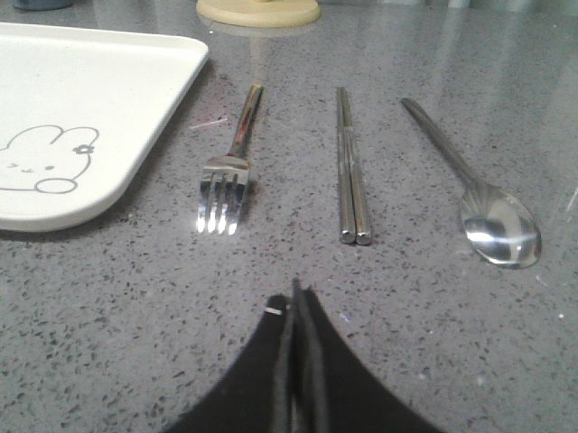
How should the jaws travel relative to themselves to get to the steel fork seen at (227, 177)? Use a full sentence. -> I can touch the steel fork seen at (227, 177) with my fingertips by moving 3.3cm left, 0.6cm up and 11.5cm forward.
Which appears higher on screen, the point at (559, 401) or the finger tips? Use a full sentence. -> The finger tips are higher in the photo.
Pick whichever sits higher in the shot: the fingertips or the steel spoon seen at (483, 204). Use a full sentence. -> In the shot, the steel spoon seen at (483, 204) appears higher than the fingertips.
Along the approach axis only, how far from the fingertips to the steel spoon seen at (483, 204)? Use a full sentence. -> The remaining forward travel before the fingers are even with the steel spoon seen at (483, 204) is 12.5cm.
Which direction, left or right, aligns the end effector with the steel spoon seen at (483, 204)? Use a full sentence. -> Relative to my fingers, the steel spoon seen at (483, 204) is on my right.
